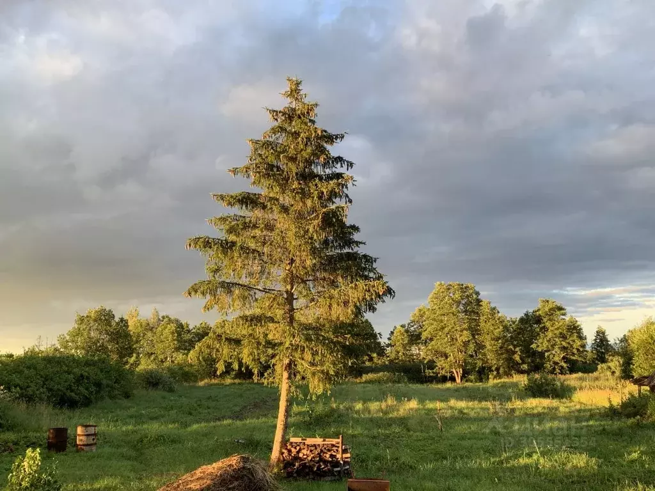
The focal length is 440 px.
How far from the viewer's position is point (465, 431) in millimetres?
18562

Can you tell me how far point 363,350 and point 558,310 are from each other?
197 ft

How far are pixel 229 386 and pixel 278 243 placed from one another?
36678 mm

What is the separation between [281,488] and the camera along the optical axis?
799 centimetres

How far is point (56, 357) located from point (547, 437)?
30.3 metres

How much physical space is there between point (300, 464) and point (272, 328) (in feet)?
12.9

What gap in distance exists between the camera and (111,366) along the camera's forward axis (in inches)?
1332

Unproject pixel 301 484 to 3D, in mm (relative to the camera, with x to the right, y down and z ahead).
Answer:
(-672, 6215, 11438)

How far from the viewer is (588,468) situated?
38.3 feet

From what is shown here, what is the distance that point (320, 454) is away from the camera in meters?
12.4

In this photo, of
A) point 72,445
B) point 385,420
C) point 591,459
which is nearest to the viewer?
point 591,459

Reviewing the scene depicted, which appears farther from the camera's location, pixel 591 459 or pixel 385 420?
pixel 385 420

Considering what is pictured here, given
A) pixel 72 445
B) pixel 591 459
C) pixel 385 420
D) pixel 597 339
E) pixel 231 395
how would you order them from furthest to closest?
pixel 597 339
pixel 231 395
pixel 385 420
pixel 72 445
pixel 591 459

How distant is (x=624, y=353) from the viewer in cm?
4244

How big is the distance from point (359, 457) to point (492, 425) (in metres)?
8.56

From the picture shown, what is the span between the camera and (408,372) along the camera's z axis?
2596 inches

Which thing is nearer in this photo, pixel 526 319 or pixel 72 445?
pixel 72 445

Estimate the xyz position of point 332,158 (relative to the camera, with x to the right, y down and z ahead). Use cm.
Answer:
(16, -260, 1312)

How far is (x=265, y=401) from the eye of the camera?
1305 inches

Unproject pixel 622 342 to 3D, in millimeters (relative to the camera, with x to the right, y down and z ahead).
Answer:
(42856, 14069, 64000)

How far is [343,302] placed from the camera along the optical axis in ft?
39.8

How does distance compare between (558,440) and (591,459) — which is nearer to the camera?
(591,459)

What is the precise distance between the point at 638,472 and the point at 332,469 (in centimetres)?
787
